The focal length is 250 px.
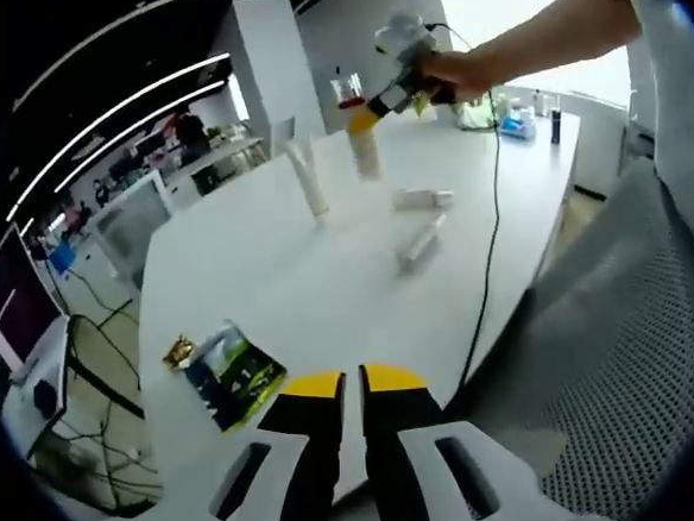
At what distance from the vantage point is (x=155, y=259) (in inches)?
24.95

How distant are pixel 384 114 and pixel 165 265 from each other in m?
0.67

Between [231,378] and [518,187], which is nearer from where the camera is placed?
[231,378]

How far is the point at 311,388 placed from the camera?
90mm

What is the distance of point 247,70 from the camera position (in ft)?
6.93

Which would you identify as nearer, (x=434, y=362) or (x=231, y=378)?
(x=434, y=362)

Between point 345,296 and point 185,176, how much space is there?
237.5 cm

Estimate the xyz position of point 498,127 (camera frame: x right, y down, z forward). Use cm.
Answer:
(60.0, -52.1, 76.6)

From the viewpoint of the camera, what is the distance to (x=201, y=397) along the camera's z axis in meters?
0.26

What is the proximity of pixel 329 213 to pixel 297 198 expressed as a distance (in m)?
0.17

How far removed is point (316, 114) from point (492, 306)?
319.5 cm

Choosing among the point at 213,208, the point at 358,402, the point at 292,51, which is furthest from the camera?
the point at 292,51

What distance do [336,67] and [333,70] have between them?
9.6cm

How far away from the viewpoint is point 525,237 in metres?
0.34

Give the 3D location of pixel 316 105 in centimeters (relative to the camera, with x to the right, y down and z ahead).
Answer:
(-39.4, -193.8, 272.3)

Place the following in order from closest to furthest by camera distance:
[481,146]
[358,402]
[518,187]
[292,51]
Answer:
[358,402] < [518,187] < [481,146] < [292,51]

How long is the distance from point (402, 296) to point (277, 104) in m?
2.92

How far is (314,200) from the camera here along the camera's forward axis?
0.46 metres

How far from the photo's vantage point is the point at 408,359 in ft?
0.83

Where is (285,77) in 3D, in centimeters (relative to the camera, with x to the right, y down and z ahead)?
(-73.7, -212.1, 232.6)

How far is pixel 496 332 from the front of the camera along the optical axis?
0.24 m

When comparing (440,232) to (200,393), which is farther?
(440,232)

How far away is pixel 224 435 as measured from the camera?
0.21m
